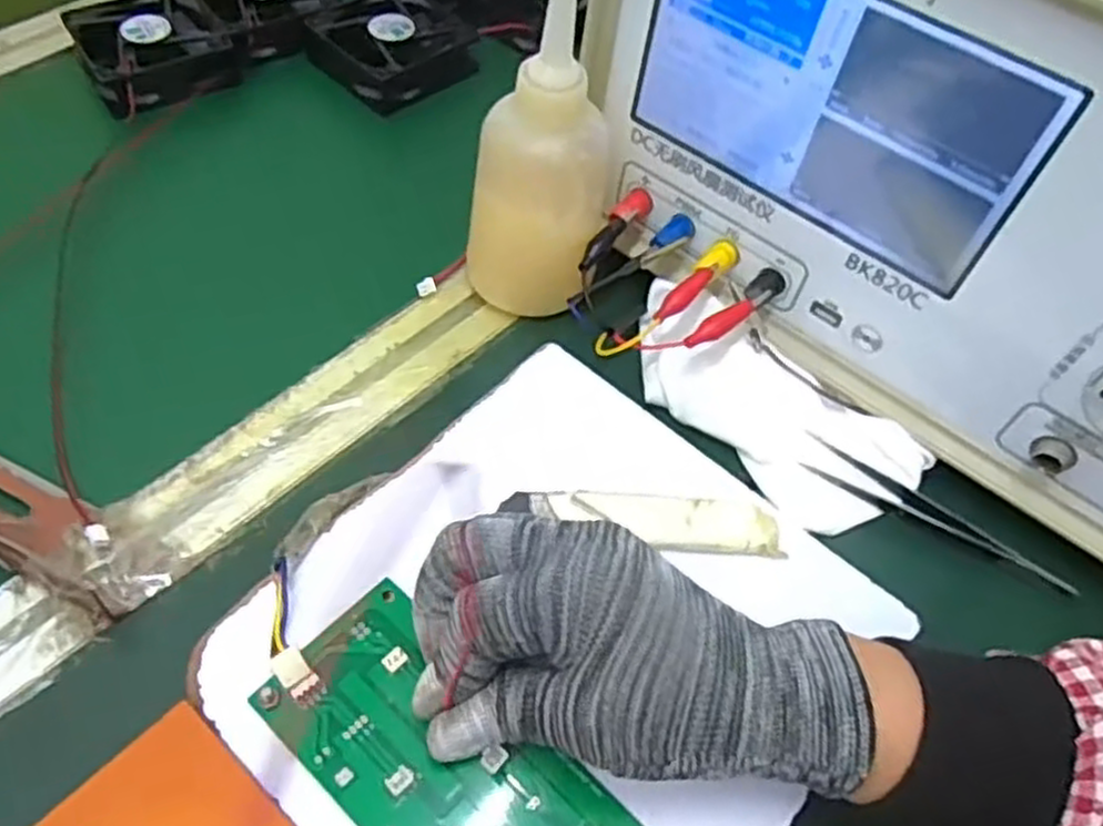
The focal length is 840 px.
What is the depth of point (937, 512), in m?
0.351
